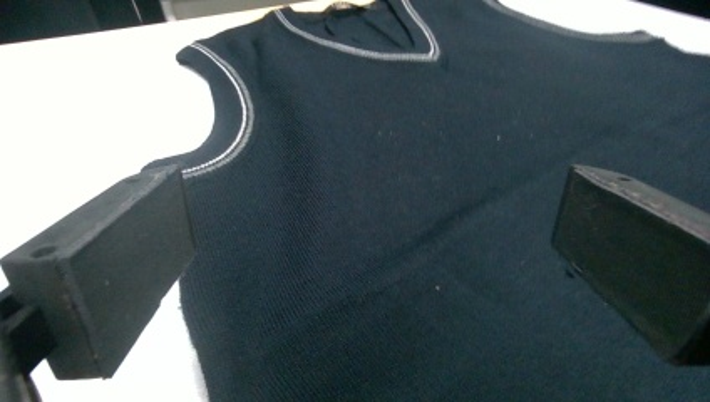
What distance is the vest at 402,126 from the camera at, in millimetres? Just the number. 235
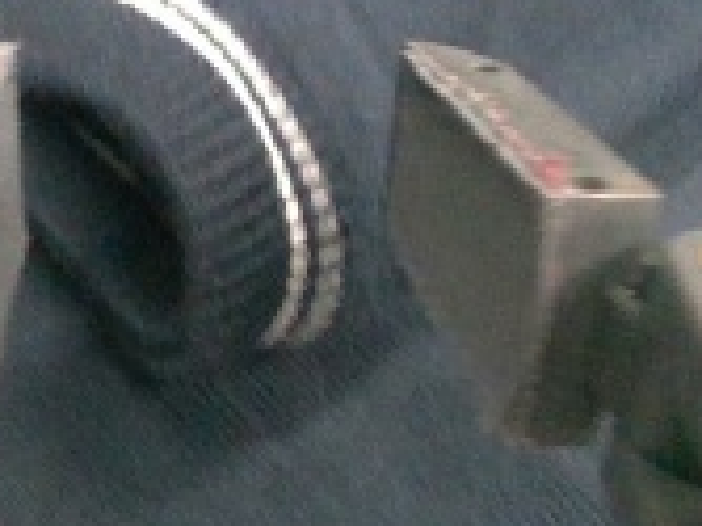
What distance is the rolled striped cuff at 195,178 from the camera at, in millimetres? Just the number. 113
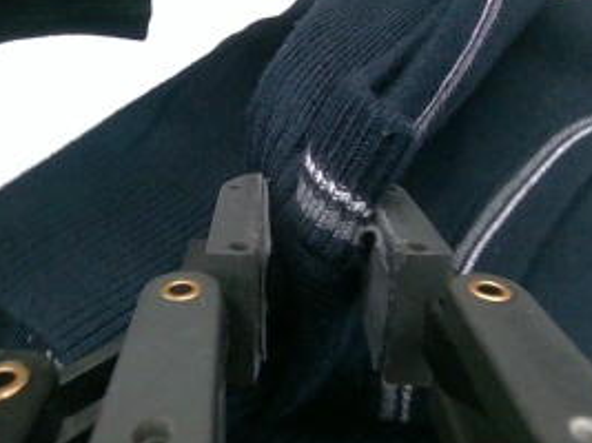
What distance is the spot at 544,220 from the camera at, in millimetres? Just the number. 154
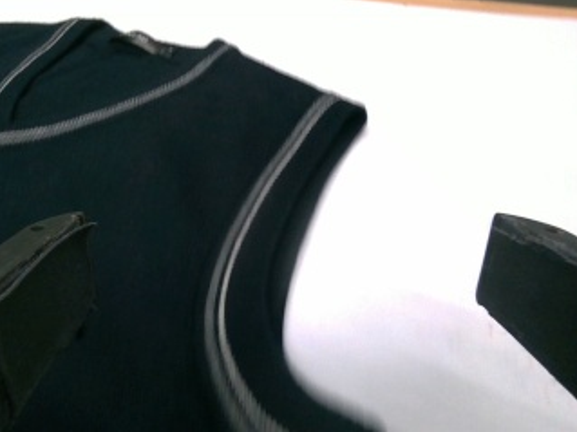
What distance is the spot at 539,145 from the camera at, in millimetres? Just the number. 229
